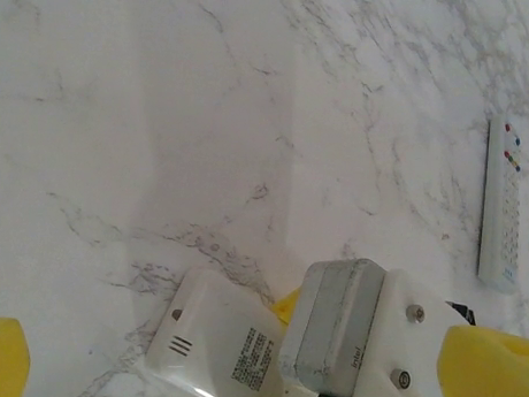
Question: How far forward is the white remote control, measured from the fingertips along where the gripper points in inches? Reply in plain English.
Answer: 11.9 inches more.

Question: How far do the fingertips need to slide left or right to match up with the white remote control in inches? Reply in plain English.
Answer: About 10.0 inches right, I think.

